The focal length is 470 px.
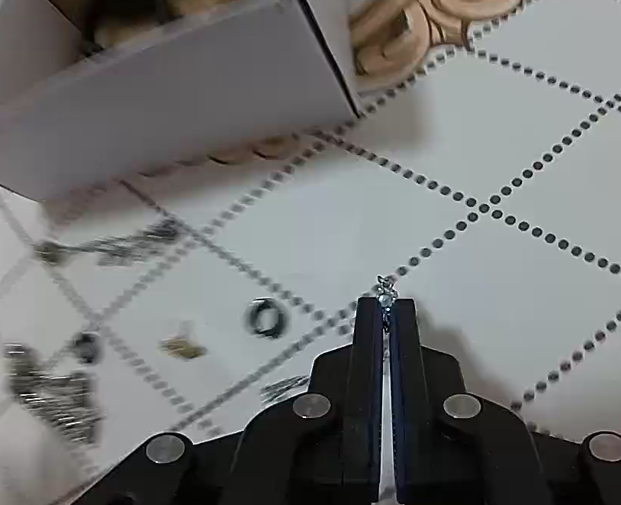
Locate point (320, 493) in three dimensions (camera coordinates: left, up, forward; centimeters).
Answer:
(0.0, -4.1, 7.3)

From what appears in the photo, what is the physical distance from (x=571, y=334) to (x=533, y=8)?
129mm

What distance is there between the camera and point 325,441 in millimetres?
79

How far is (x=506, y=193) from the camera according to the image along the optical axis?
0.144 m

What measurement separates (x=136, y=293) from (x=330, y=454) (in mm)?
131

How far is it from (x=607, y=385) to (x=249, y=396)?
11.6 cm

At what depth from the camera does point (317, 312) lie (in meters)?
0.156

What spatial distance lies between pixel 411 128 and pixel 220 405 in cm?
12.0

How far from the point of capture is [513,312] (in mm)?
134

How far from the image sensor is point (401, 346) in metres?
0.101

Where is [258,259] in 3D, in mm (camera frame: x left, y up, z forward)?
(19, -3, 169)

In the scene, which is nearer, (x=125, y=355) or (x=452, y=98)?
(x=452, y=98)

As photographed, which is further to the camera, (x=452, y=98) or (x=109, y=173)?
(x=109, y=173)

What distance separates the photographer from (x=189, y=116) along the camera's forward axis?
158 mm

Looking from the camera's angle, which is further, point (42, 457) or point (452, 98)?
point (42, 457)

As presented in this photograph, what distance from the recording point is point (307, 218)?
0.166 meters

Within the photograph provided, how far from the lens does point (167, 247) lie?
0.184m

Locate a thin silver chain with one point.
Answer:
[386, 288]
